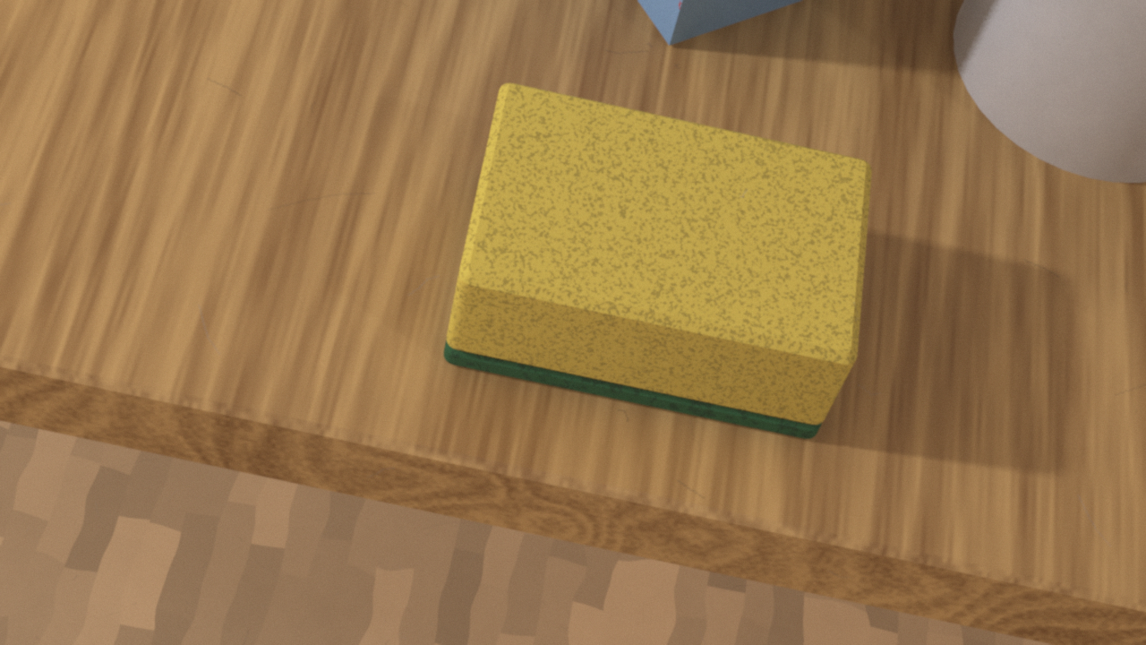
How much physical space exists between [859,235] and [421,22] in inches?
5.44

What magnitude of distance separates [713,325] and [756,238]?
0.027 meters

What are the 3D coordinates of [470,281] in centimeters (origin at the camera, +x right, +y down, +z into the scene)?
(-2.3, -0.9, 43.7)

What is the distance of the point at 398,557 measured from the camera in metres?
1.101

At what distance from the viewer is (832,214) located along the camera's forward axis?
46.1cm

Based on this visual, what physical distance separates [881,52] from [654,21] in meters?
0.064

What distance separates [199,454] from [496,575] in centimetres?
64.6

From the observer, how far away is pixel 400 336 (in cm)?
46.9

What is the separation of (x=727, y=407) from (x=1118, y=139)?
13.6 centimetres

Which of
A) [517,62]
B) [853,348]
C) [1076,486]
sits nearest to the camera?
[853,348]

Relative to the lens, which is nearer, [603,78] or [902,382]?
[902,382]

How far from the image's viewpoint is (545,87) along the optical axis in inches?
20.36

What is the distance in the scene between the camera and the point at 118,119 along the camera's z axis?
490 millimetres

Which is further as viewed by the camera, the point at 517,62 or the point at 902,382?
the point at 517,62

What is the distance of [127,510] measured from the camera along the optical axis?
3.579 feet

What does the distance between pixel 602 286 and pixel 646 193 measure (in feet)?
0.095

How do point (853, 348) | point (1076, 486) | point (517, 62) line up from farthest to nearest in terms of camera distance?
point (517, 62), point (1076, 486), point (853, 348)

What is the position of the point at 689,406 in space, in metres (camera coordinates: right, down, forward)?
(0.028, 0.020, 0.465)

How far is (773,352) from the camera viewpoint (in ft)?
1.448

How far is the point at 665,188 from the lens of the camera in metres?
0.457

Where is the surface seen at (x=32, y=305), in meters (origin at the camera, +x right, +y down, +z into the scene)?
(-0.126, -0.004, 0.458)

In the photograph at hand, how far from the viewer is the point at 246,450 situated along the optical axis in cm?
46.5
